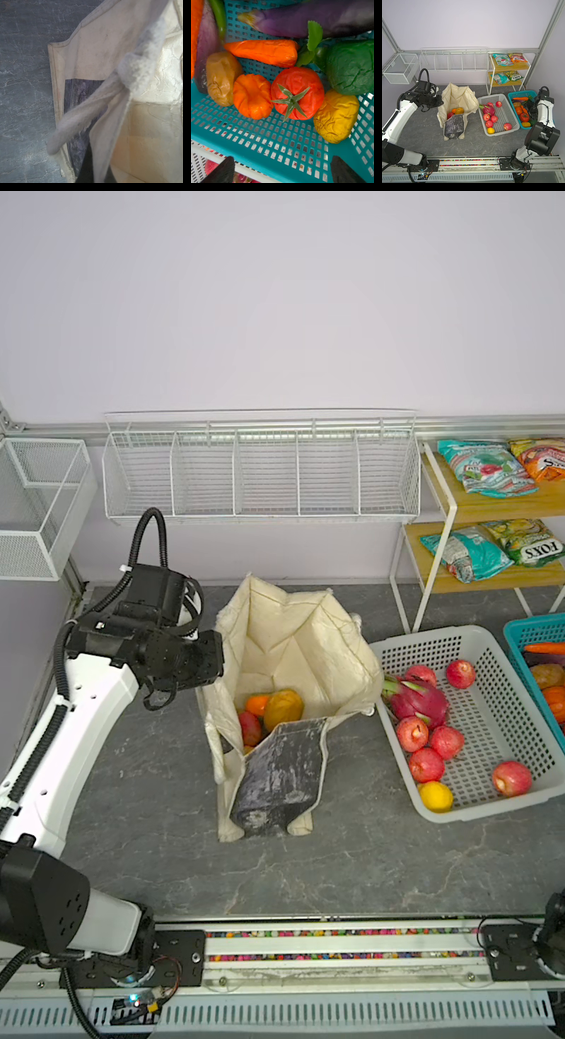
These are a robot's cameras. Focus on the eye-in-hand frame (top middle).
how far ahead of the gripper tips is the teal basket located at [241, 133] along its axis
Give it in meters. 0.079 m
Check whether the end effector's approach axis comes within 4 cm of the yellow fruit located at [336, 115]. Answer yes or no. no
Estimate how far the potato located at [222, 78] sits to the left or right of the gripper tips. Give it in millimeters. 93 mm left
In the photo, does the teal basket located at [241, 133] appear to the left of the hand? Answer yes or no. yes
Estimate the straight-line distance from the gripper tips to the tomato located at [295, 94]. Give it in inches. 3.0 in
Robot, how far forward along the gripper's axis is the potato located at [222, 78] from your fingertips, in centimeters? 11.4 cm
